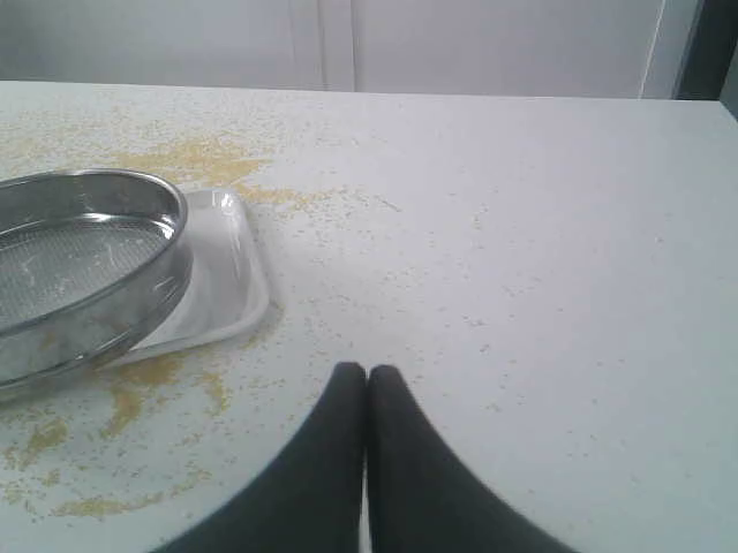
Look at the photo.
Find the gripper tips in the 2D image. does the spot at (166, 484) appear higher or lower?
Lower.

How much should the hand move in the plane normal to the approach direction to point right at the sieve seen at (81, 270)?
Left 20.6 cm and down 8.6 cm.

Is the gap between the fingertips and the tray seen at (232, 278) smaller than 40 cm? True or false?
True.

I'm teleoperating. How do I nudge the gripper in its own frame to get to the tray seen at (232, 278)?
Left 9.5 cm, down 8.9 cm and forward 28.1 cm.

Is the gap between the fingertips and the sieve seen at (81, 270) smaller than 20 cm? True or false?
False.

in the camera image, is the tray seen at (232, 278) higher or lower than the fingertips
Higher.

